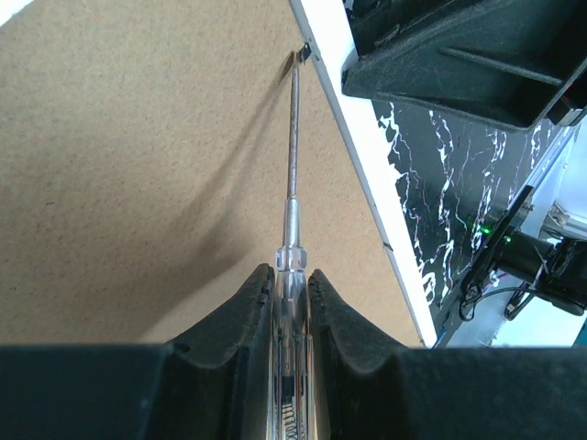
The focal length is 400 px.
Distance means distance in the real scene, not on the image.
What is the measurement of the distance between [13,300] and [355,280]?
17.5 centimetres

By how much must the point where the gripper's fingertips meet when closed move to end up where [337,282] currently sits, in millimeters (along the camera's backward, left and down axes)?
(-73, -26, 16)

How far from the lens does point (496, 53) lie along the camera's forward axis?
0.15 meters

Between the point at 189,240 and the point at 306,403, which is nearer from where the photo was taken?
the point at 306,403

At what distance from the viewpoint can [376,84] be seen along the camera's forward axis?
0.490 ft

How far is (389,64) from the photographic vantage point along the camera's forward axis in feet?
0.47

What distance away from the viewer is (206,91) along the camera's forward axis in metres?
0.12

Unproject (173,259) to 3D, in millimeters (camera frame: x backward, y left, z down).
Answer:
(-135, 41, 14)

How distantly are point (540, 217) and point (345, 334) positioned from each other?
82.4 centimetres

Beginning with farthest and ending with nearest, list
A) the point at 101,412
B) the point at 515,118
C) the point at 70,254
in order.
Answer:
the point at 515,118 → the point at 70,254 → the point at 101,412

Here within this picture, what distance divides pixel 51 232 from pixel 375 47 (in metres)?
0.13

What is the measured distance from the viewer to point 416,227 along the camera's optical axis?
32.8 cm

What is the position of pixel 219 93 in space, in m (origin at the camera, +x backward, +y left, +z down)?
(-0.125, 0.023, -0.040)

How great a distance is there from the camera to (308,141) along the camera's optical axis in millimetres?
161

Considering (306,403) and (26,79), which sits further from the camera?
(306,403)

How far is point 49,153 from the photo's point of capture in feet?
0.32

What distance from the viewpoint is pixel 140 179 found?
0.379 feet

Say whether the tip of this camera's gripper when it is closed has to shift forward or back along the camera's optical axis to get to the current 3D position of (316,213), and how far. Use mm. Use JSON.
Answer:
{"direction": "forward", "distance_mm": 34}

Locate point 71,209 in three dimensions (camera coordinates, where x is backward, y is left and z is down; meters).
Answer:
(-0.105, 0.059, -0.003)

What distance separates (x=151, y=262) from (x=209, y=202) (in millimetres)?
27

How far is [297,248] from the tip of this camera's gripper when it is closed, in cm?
2.7

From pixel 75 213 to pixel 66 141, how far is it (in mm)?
19

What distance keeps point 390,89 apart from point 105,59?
0.10 meters

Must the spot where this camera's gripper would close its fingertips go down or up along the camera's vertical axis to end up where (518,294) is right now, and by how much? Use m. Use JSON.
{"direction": "down", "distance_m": 0.146}

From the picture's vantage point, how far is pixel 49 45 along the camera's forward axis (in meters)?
0.09

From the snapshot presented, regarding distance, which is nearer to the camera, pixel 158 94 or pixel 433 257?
pixel 158 94

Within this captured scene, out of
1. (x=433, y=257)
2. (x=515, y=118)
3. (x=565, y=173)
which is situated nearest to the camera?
(x=515, y=118)
